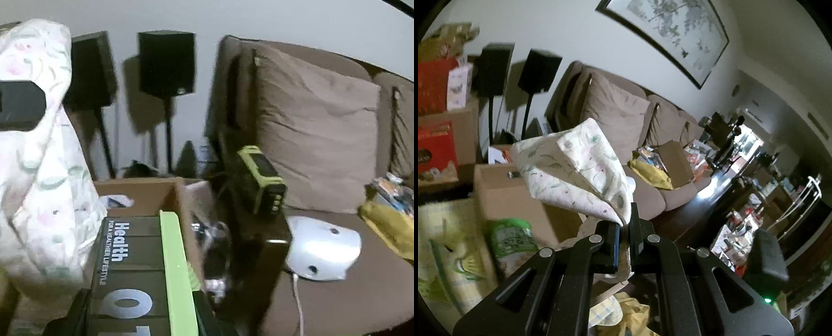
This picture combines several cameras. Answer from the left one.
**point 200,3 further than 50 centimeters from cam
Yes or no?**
yes

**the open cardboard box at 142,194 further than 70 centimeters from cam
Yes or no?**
no

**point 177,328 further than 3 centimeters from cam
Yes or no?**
yes

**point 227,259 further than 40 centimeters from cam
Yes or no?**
yes

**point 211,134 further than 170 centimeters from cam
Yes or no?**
no

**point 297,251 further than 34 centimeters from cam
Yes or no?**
yes

